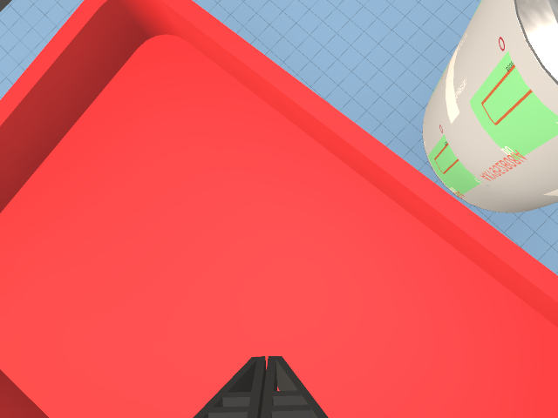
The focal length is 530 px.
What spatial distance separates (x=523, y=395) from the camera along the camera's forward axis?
0.657 ft

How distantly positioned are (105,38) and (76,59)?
0.050 feet

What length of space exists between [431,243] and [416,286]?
0.73 inches

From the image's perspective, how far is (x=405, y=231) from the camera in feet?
0.70

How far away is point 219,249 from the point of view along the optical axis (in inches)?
8.67

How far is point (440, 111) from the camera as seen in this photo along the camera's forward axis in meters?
0.18

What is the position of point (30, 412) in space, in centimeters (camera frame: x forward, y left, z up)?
(21.5, 10.1, -8.3)

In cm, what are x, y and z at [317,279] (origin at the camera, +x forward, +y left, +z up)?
(21.4, -1.6, -2.9)

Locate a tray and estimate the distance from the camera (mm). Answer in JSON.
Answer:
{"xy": [240, 241], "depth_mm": 220}

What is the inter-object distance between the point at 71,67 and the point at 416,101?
0.14m

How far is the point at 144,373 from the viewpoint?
218 millimetres

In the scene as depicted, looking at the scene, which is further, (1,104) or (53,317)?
(53,317)

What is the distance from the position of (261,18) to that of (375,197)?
95 mm

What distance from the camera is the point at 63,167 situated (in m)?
0.23

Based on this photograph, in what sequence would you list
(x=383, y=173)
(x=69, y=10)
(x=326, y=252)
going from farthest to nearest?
(x=69, y=10)
(x=326, y=252)
(x=383, y=173)

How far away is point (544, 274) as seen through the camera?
169 mm

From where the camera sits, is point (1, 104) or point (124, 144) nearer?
point (1, 104)

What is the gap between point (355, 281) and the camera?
0.21 metres
